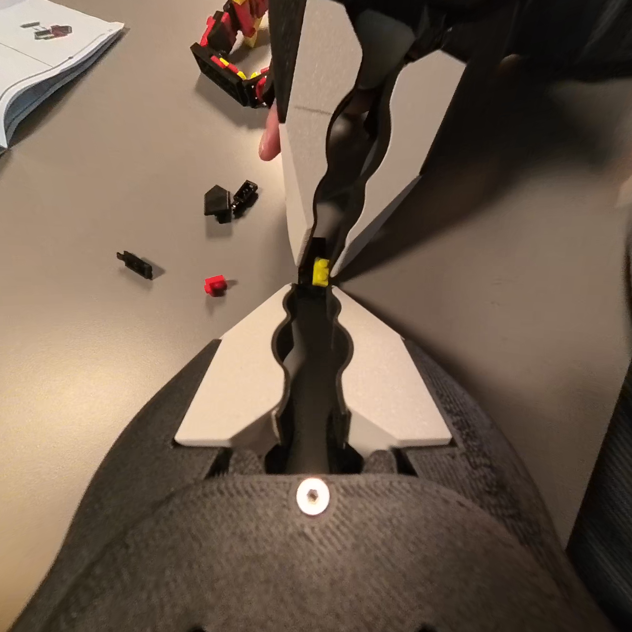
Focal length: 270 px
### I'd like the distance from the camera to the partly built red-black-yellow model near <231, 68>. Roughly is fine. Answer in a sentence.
I'd say 0.18 m.

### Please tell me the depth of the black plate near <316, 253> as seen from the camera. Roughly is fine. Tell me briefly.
Maybe 0.16 m.

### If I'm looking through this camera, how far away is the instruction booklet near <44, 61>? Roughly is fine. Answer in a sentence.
The camera is 0.18 m from the instruction booklet near <44, 61>.

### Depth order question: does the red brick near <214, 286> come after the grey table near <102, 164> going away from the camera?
No.

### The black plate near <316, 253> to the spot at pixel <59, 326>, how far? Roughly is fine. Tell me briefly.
~0.15 m

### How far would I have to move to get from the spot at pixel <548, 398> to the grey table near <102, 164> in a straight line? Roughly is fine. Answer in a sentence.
The distance is about 0.30 m.

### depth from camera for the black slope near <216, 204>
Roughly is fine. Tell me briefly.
Maybe 0.16 m.

